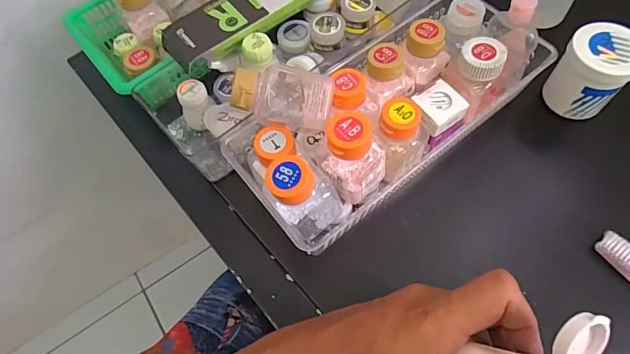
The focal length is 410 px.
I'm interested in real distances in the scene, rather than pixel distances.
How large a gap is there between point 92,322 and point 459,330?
0.956 metres

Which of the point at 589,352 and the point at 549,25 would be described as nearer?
the point at 589,352

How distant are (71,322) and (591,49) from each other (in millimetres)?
1051

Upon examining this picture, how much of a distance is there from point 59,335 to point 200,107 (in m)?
0.819

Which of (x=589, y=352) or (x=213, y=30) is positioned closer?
(x=589, y=352)

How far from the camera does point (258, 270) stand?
0.327 m

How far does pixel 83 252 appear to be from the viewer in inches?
33.46

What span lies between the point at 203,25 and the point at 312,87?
0.388 feet

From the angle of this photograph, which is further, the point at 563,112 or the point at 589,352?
the point at 563,112

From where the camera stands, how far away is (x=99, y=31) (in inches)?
16.42

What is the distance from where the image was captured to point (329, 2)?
383 mm

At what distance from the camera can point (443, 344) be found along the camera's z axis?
0.725 feet

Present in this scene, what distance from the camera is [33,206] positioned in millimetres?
690

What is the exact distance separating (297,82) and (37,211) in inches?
25.13

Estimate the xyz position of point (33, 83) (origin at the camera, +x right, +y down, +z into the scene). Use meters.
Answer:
(-0.373, -0.124, 0.537)

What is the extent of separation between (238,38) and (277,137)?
10.3 centimetres

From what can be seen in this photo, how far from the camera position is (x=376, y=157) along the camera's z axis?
0.976 feet

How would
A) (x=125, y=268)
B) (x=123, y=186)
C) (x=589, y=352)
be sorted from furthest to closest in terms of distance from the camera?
(x=125, y=268) → (x=123, y=186) → (x=589, y=352)

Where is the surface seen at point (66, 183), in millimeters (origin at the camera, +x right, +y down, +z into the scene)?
(-433, 11, 712)

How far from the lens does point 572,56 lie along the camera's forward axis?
0.334 m

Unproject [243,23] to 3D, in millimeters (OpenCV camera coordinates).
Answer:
(-60, -130, 340)

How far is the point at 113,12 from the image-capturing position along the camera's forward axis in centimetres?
41.4

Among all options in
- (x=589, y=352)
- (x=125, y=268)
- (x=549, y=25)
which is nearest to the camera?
(x=589, y=352)
